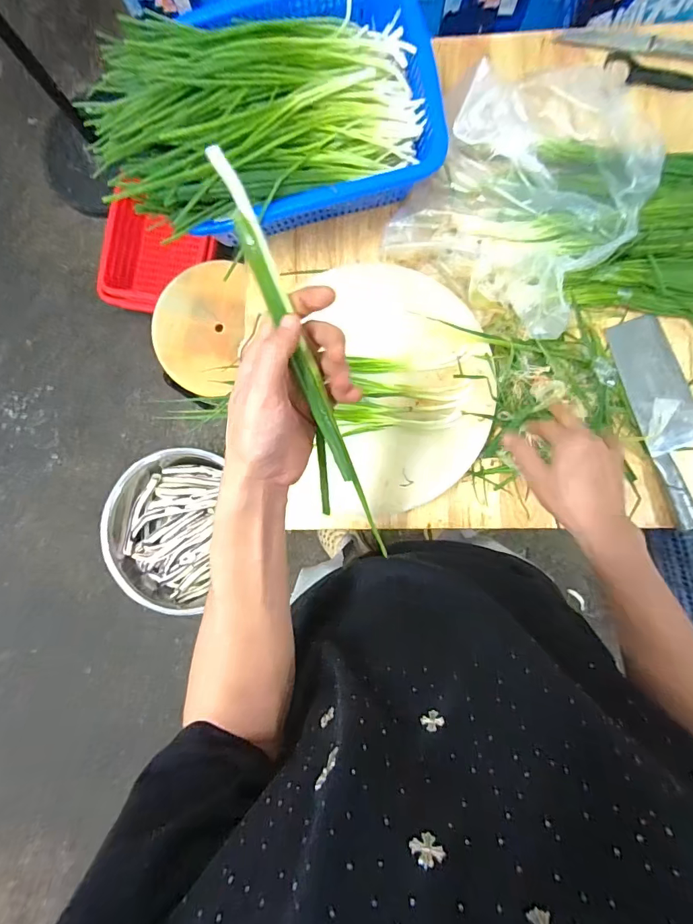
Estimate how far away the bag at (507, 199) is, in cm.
61.0
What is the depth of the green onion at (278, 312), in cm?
34.4
